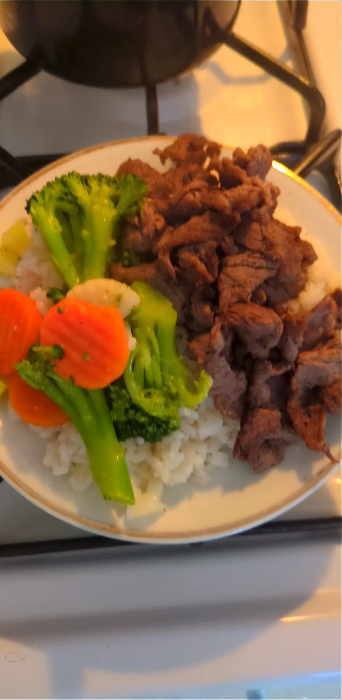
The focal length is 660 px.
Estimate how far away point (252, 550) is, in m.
0.328
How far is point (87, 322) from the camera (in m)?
0.302
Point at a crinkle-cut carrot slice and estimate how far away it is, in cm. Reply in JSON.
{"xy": [87, 342], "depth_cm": 30.3}
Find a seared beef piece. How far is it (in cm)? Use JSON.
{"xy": [221, 369], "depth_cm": 31.9}
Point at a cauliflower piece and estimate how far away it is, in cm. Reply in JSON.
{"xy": [106, 295], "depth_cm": 31.1}
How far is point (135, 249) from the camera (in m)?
0.334
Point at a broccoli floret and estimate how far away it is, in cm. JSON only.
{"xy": [83, 421], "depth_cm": 31.3}
